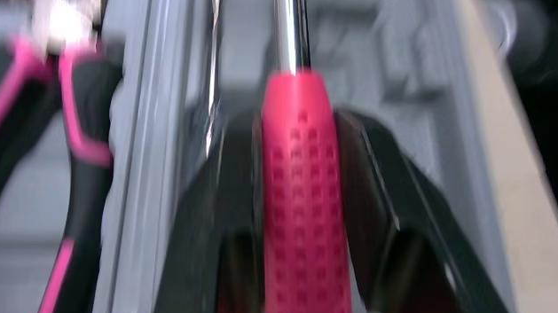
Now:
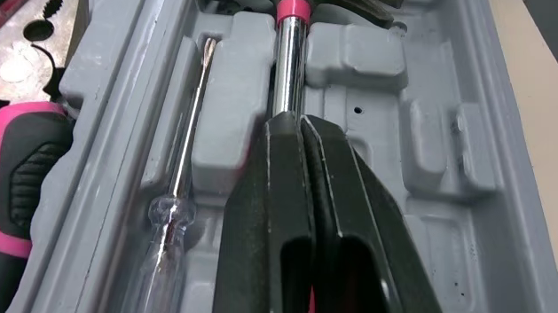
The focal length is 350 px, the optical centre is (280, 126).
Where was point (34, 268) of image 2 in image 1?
[121, 166]
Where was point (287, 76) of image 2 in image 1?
[290, 11]
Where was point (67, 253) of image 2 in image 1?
[144, 154]
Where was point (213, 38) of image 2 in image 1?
out of view
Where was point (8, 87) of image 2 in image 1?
[60, 33]
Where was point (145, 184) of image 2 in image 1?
[188, 105]
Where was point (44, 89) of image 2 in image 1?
[90, 34]
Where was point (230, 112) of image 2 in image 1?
[247, 45]
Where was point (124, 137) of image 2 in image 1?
[168, 69]
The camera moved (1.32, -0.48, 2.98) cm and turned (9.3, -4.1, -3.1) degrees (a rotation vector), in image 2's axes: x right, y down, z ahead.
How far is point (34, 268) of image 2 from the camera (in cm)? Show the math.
Match in image 1: (121, 166)
Lens distortion: small
Corrected for the turn = (121, 166) rotated by (-9.3, 4.1, 3.1) degrees = (143, 215)
Disparity in x = 143 - 34 = 109 px
Pixels from centre = 143 - 280 = -137 px
Depth = (focal length * move right - pixels from centre * move ahead) / disparity = (350 * 1.32 - (-137) * 2.98) / 109 = (462 - (-408.26)) / 109 = 870.26 / 109 = 8.0 cm
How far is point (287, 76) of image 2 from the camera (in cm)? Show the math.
Match in image 1: (290, 11)
Lens distortion: small
Corrected for the turn = (290, 11) rotated by (-9.3, 4.1, 3.1) degrees = (319, 72)
Disparity in x = 319 - 287 = 32 px
Pixels from centre = 319 - 280 = 39 px
Depth = (focal length * move right - pixels from centre * move ahead) / disparity = (350 * 1.32 - 39 * 2.98) / 32 = (462 - 116.22) / 32 = 345.78 / 32 = 10.8 cm
